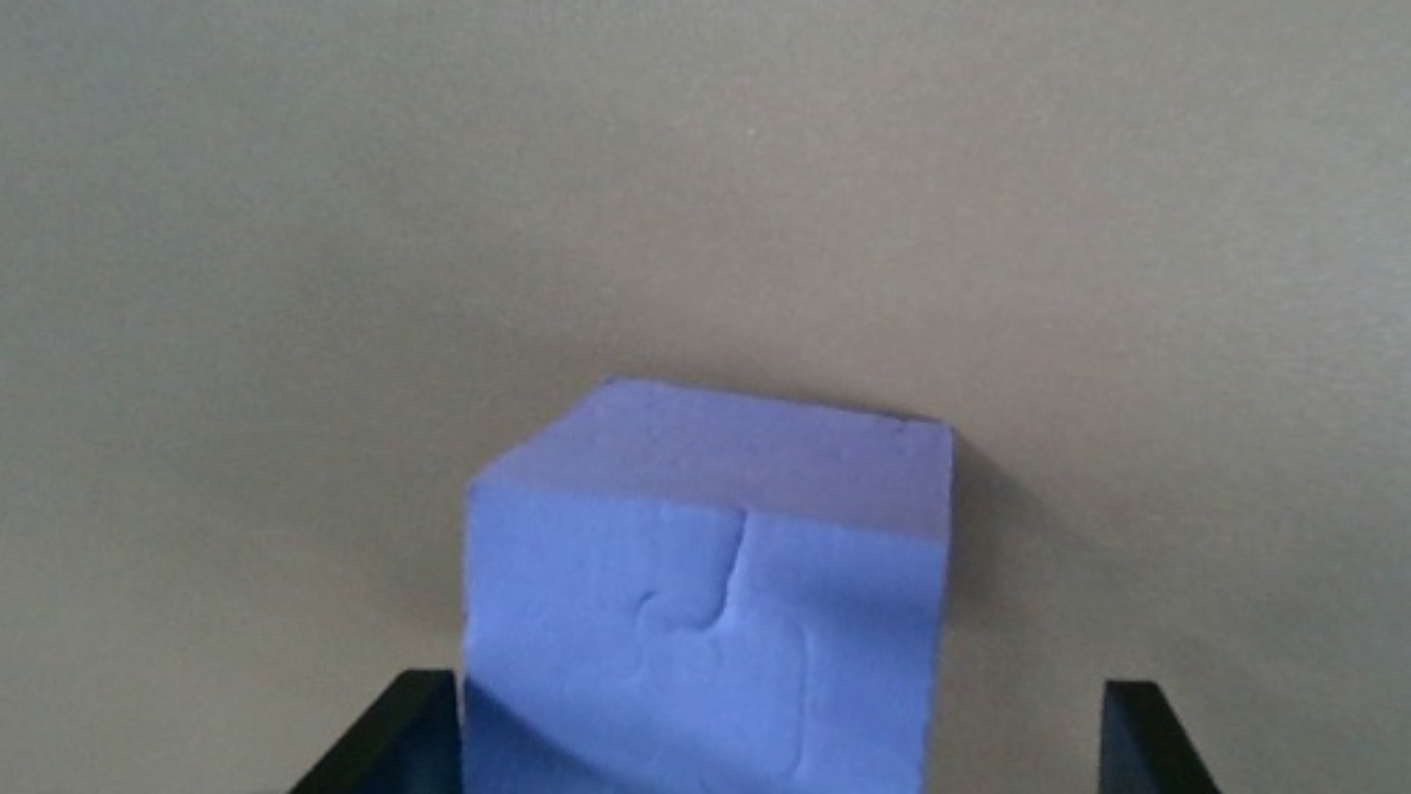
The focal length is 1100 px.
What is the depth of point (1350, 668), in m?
0.189
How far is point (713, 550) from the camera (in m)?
0.129
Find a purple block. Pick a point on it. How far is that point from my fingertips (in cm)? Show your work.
Where the fingertips would meet: pixel (782, 734), depth ≈ 16.4 cm
Purple block: pixel (708, 570), depth ≈ 12.9 cm
Ahead = object depth − fingertip depth = 12.9 − 16.4 = -3.5 cm
Right of the fingertips ≈ -0.6 cm
Down from the fingertips ≈ -3.3 cm
Total distance = √(ahead² + right² + down²) = √((-3.5)² + (-0.6)² + (-3.3)²) = 4.8 cm
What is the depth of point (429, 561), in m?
0.204
